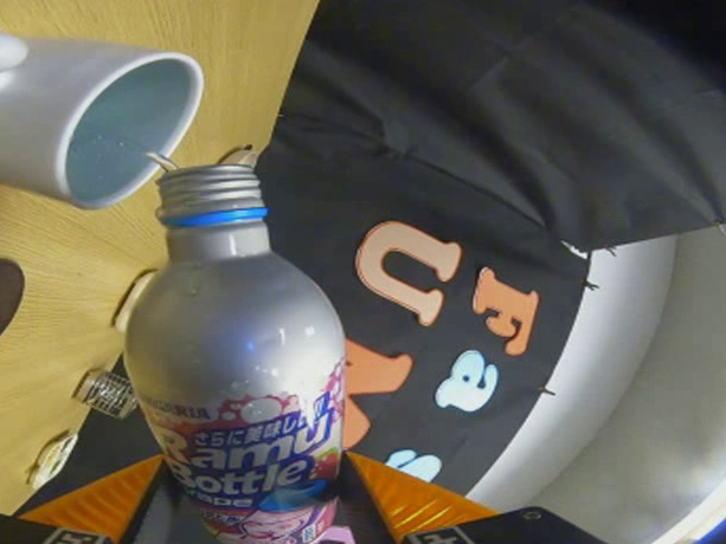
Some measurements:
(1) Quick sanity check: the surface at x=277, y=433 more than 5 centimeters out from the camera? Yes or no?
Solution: Yes.
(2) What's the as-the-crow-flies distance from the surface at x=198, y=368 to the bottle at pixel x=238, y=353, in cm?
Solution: 1.1
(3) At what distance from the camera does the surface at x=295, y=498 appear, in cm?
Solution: 10.4
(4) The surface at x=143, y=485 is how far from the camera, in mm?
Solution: 89
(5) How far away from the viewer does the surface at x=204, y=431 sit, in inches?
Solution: 3.4
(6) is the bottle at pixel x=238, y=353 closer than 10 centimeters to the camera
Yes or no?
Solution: Yes.
